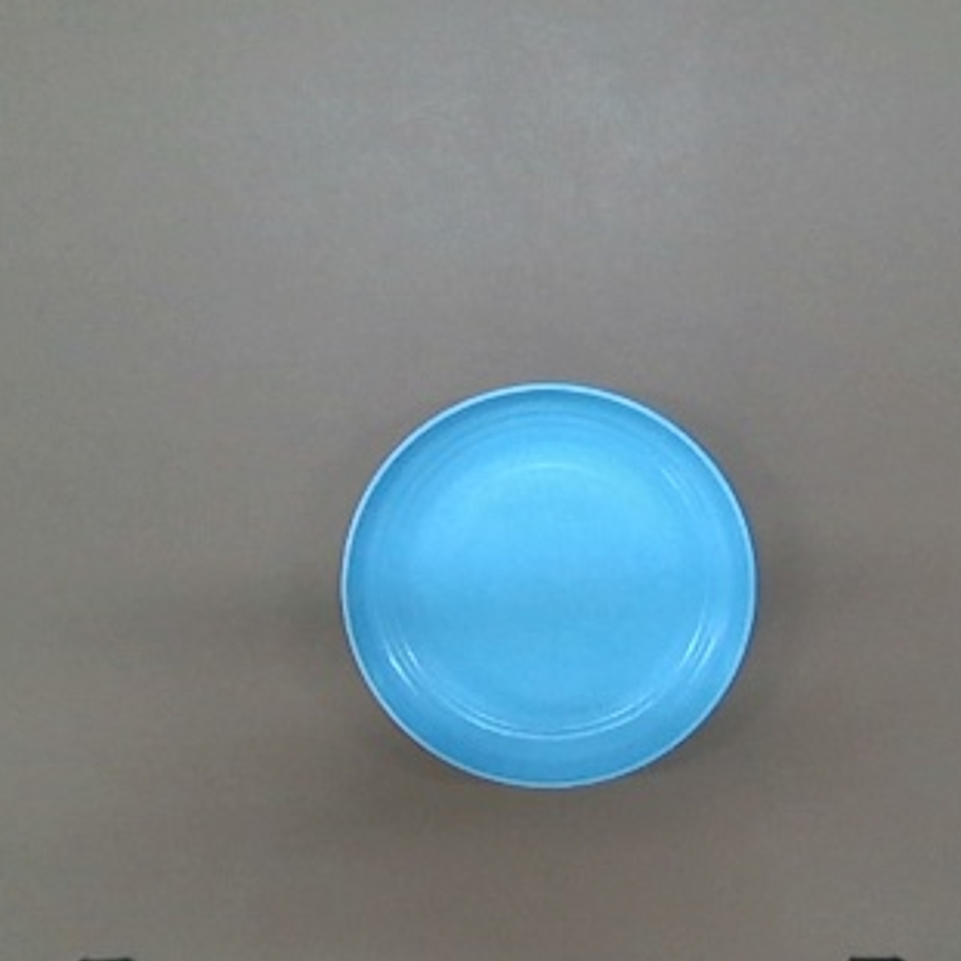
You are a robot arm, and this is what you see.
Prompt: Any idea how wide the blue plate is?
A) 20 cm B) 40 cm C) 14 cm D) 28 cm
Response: A)

